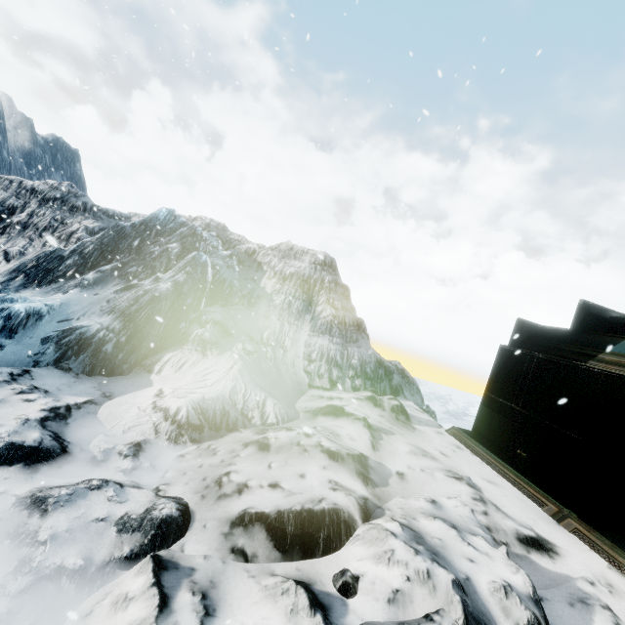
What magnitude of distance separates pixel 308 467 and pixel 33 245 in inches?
567

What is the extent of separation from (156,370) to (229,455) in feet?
12.5

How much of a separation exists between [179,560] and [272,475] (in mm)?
1635

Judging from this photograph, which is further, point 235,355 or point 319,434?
point 235,355

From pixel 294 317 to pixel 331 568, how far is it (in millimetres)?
8699

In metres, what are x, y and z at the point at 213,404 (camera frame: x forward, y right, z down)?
(6.84, -2.17, 2.02)

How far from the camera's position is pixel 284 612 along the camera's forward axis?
2.81 meters

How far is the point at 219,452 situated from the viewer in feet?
18.7

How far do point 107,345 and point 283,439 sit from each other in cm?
535

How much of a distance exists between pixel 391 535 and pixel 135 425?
16.4ft

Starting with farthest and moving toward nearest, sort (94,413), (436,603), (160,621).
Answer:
1. (94,413)
2. (436,603)
3. (160,621)

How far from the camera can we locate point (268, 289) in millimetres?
12773

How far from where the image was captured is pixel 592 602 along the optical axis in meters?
3.77

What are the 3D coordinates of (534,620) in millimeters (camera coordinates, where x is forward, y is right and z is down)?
(3057, 2173, 3014)

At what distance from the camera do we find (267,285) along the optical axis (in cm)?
1292

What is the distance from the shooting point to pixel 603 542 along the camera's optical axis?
16.3 feet

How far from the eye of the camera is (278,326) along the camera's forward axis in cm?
1140

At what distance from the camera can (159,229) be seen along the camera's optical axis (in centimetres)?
1236

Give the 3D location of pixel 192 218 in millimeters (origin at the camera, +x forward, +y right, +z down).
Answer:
(16891, -6466, -5094)

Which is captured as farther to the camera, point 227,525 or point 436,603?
point 227,525

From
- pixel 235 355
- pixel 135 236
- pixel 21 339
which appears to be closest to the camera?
pixel 21 339

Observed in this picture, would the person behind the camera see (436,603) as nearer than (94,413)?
Yes

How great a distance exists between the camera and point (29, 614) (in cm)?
287
